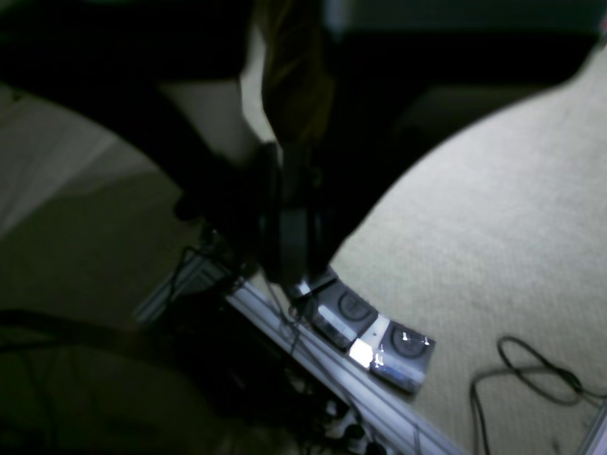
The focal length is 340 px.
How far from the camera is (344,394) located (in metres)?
0.633

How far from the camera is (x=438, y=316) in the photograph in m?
0.722

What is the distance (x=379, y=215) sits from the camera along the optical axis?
2.839ft

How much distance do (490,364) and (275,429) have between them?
0.417 m

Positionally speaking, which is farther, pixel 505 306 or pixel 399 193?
pixel 399 193

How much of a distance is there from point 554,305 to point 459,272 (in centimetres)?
17.2

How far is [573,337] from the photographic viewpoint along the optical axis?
667 mm

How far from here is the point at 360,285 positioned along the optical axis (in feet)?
2.556

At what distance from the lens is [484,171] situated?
2.896 feet

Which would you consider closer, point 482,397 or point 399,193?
point 482,397

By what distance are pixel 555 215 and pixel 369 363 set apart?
53.4cm

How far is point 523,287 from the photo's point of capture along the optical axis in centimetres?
72.6

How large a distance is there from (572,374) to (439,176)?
48.9 cm

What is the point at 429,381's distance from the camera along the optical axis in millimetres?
666

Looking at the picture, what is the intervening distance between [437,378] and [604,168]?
0.640 m

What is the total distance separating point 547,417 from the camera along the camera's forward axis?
2.006 feet

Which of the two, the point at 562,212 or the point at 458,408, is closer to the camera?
the point at 458,408

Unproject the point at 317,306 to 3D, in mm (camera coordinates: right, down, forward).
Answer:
(30, 173, 734)

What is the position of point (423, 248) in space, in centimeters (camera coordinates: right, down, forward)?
(27.8, 4.8, 80.3)

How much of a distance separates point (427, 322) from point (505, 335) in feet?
0.456

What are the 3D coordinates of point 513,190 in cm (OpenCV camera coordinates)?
(49.5, -8.8, 84.2)
